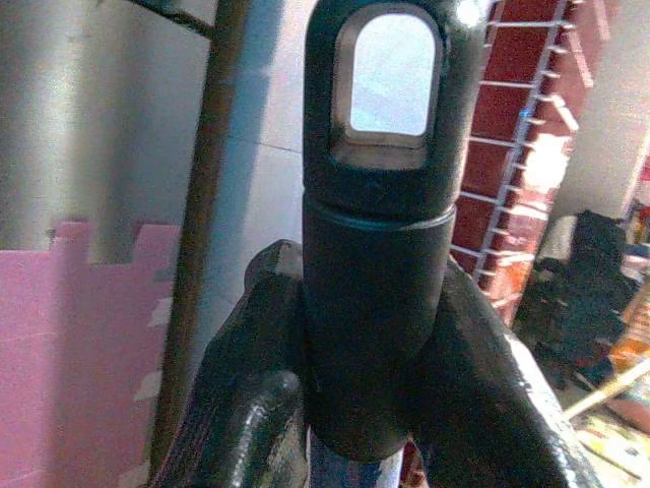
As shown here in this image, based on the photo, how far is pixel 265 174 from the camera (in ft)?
1.825

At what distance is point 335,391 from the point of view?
69 mm

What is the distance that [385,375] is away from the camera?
66 millimetres

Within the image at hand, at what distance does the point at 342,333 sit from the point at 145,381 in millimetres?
524

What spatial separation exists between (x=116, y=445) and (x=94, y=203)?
0.988ft

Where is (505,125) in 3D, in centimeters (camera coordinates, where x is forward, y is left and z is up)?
(33.8, -14.8, 9.3)

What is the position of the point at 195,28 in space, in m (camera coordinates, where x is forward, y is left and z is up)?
(0.452, 0.140, 0.229)

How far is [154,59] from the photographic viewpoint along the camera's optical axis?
0.424 m

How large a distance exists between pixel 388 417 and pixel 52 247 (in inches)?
16.44

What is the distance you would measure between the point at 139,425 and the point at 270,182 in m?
0.351

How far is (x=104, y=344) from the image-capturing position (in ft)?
1.493

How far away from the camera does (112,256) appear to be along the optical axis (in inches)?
17.21

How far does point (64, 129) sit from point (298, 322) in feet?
1.327

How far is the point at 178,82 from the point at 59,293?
24.9 cm

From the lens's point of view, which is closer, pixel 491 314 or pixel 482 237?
pixel 491 314

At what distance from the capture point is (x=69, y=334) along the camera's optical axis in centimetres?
42.5

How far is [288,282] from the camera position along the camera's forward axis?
0.072 meters

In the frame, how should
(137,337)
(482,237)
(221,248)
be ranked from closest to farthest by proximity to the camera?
(482,237) < (137,337) < (221,248)

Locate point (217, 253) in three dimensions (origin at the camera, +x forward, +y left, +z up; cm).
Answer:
(60.3, 15.5, -2.2)

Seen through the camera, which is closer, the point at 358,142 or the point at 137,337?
the point at 358,142

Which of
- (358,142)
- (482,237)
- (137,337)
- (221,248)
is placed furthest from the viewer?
(221,248)

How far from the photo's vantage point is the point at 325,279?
61 mm

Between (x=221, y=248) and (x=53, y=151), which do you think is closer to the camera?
(x=53, y=151)
